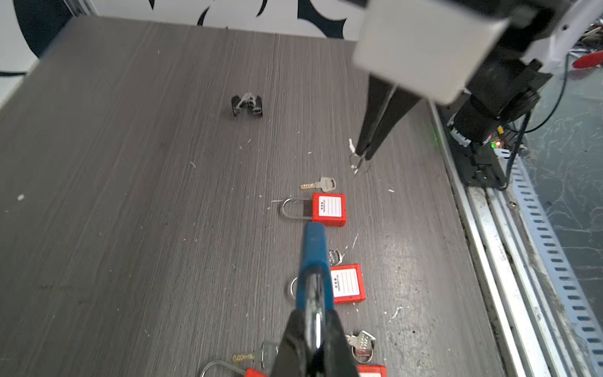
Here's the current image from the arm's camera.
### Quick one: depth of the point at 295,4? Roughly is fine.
57cm

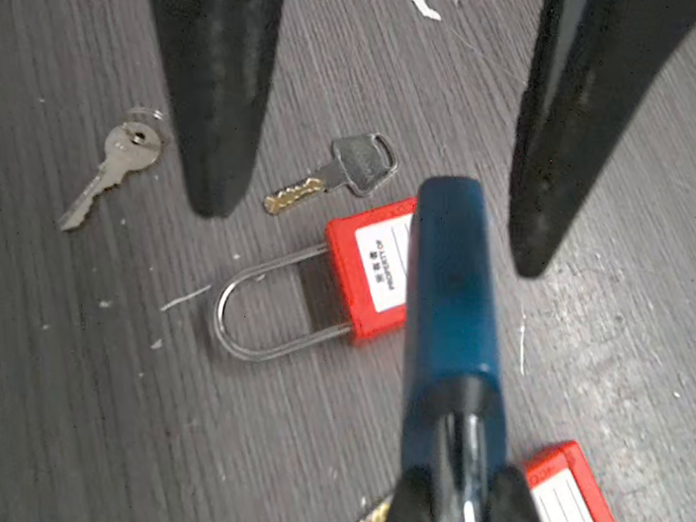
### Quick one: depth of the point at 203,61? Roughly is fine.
7cm

